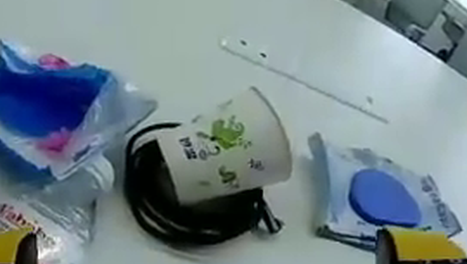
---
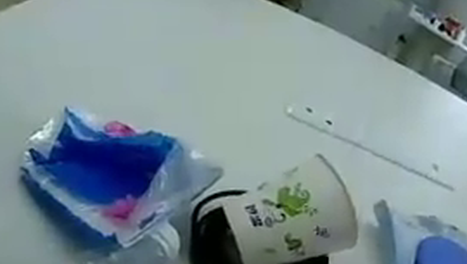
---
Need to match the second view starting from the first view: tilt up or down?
up
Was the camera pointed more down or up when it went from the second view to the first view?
down
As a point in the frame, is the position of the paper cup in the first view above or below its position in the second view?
above
